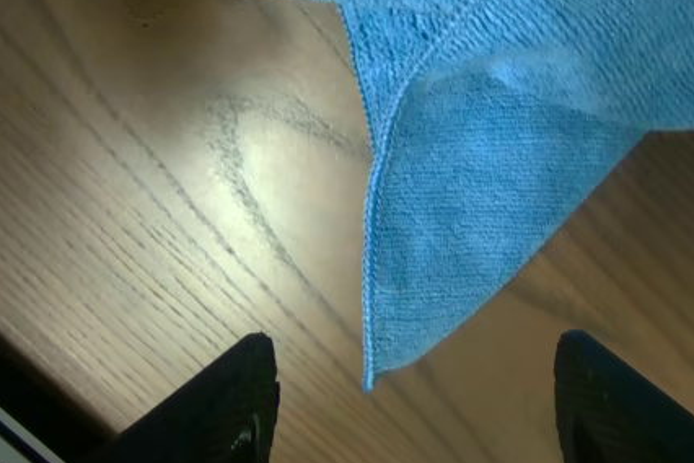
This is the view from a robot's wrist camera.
1. How far laterally do the gripper fingers have to travel to be aligned with the cloth at (579, 17) (cm)? Format: JSON Use signs: + is right.
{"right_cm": 4.6}
2. What's the approach-axis offset to the cloth at (579, 17) from the fingertips (cm)? Format: JSON
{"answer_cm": 7.8}
3. From the gripper's perspective, how far above or below its aim is the cloth at (579, 17) (cm)? Format: JSON Use signs: + is down.
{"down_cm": -5.1}
